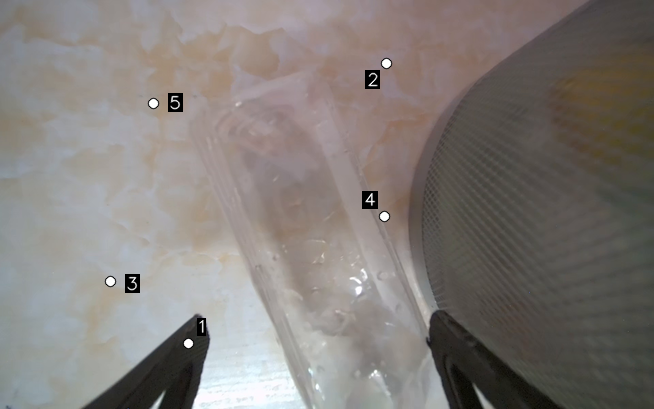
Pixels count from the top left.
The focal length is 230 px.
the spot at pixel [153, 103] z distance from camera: 0.14 m
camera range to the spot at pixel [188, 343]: 0.08 m
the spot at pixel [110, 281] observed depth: 0.13 m
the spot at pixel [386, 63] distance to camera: 0.15 m
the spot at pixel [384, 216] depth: 0.15 m
